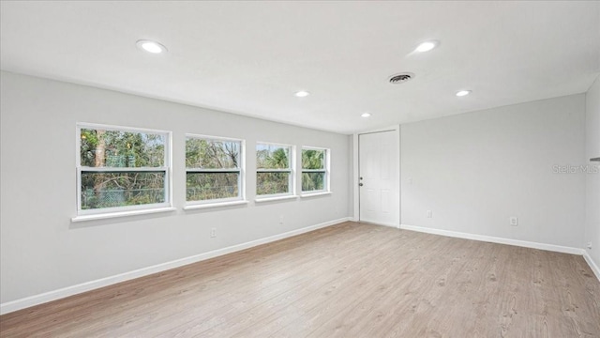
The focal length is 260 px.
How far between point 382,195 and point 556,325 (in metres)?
3.84

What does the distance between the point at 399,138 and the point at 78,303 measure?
18.1ft

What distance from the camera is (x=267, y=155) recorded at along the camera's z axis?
482cm

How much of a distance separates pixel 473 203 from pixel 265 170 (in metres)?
3.71

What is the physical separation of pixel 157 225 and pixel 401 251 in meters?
3.49

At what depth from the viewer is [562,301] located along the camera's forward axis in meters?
2.48

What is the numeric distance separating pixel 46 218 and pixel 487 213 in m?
6.00

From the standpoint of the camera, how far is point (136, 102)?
3.16 m

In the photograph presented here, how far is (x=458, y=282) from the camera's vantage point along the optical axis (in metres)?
2.95

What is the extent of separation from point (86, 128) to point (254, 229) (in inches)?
103

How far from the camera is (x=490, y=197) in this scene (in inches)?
175

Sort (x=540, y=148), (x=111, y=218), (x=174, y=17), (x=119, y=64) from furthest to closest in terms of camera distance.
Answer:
(x=540, y=148) > (x=111, y=218) > (x=119, y=64) > (x=174, y=17)

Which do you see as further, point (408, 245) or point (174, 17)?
point (408, 245)

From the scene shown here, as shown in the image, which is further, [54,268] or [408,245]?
[408,245]

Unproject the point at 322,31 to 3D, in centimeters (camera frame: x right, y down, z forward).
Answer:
(16, -96, 183)

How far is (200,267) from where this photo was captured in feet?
11.3

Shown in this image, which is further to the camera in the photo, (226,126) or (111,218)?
(226,126)

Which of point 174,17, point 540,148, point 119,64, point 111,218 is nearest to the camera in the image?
point 174,17

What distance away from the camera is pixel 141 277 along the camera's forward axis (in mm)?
3113

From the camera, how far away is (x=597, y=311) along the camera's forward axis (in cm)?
231

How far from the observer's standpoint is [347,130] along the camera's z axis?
6016mm

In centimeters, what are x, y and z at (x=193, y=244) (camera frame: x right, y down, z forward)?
(-147, 104, 363)

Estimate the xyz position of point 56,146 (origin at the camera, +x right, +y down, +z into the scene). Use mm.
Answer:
(-2456, -222, 2654)
